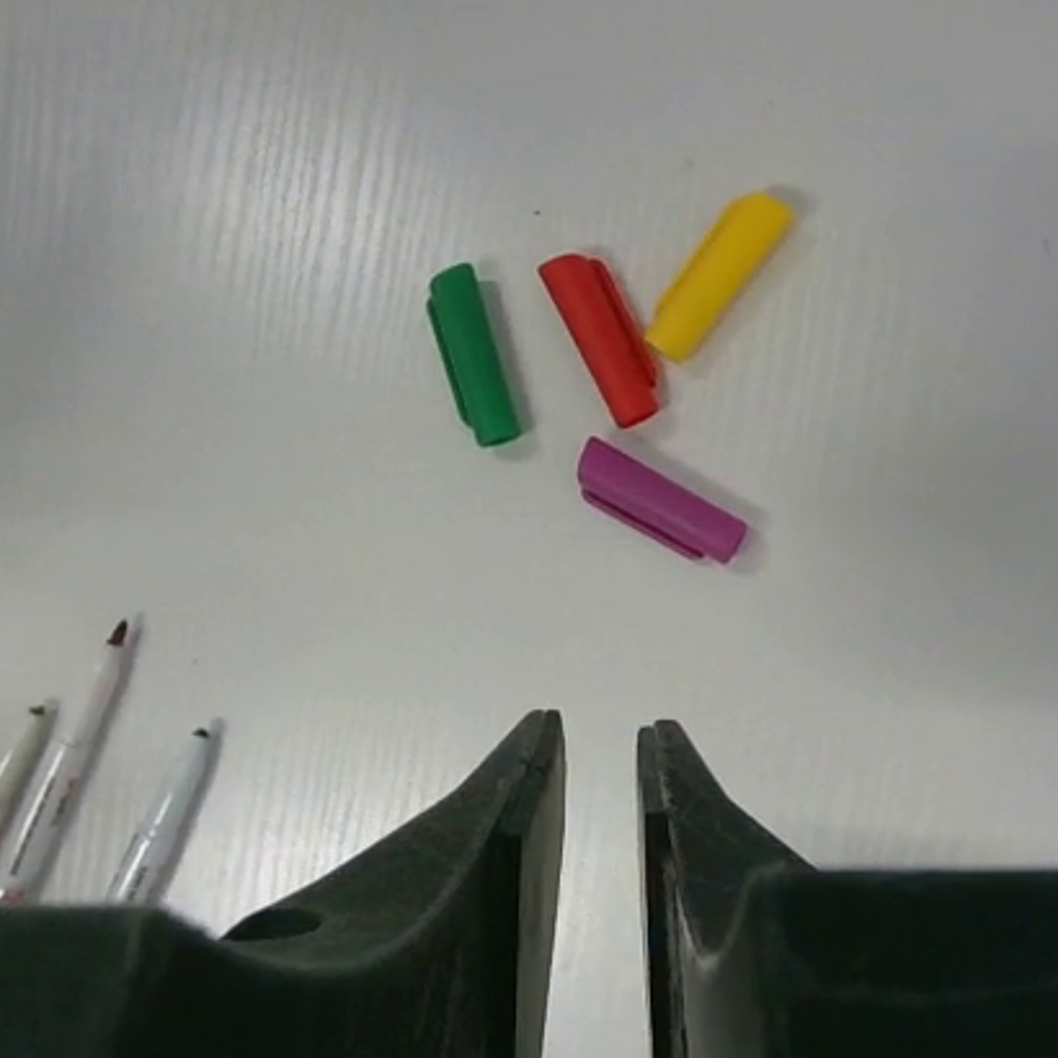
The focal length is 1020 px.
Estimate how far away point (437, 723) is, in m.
0.252
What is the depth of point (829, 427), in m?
0.231
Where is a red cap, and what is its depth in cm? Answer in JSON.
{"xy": [584, 292], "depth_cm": 23.1}
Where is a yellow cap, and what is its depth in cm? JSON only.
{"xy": [744, 236], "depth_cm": 22.5}
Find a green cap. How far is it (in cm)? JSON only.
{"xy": [458, 313], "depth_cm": 23.5}
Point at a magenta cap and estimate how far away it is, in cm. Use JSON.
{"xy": [636, 494], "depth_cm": 23.1}
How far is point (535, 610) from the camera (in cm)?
24.6
